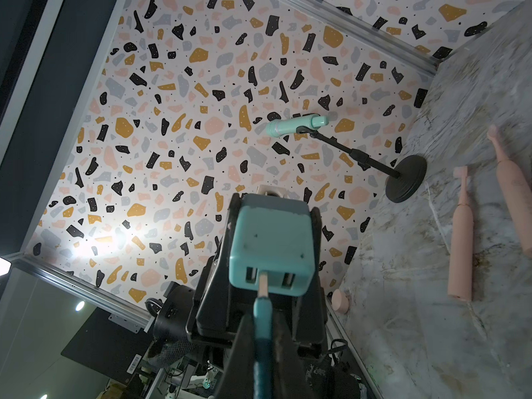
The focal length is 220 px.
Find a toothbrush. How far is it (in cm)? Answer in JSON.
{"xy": [460, 273], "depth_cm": 30.3}
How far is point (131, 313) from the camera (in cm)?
69.3
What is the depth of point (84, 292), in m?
0.683
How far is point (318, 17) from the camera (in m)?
0.665
